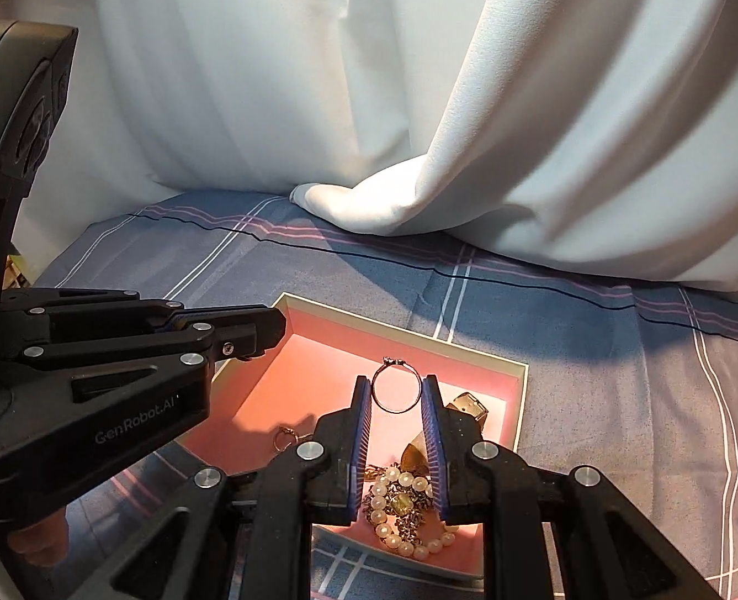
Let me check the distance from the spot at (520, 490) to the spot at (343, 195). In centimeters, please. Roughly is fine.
34
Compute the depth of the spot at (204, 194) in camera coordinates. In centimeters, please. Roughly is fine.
56
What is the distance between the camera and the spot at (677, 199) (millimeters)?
187
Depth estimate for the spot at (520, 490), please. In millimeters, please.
59
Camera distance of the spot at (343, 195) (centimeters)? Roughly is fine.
35
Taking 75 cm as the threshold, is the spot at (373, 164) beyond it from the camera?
No.
